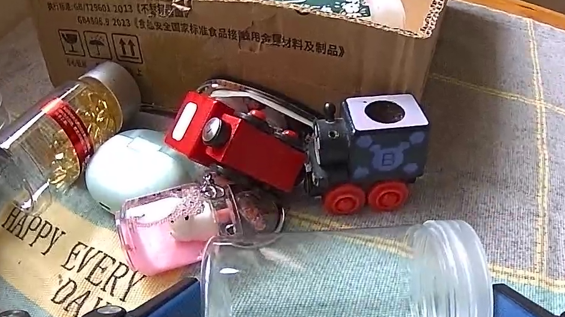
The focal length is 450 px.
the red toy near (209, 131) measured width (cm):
2.5
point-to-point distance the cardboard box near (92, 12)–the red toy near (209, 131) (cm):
12.3
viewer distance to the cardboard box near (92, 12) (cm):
21.1
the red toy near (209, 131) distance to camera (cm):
17.2
